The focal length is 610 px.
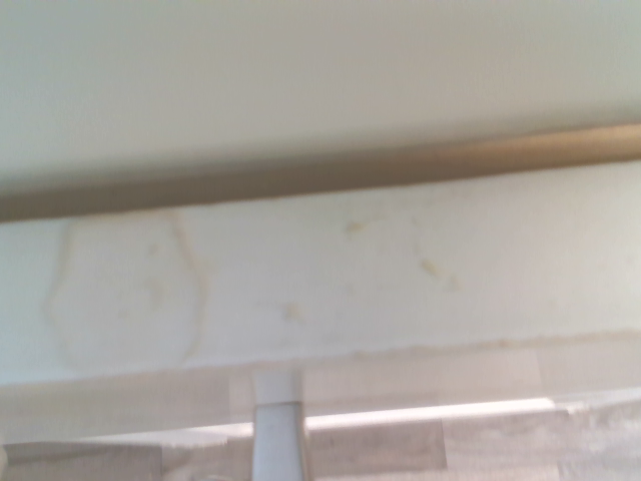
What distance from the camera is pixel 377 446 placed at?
0.849m

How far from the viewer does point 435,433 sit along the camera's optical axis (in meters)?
0.849

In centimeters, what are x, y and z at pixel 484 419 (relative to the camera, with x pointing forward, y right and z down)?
(85.2, 22.6, 25.6)

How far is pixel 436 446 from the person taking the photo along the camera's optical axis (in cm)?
84.5

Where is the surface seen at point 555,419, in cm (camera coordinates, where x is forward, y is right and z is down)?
(84.7, 32.2, 25.4)

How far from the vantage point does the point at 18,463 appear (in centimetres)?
87.0

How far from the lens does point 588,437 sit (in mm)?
837

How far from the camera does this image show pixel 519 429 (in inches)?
33.28

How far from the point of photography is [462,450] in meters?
0.842

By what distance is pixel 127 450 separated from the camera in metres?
0.867

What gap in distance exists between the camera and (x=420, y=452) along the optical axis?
844 mm
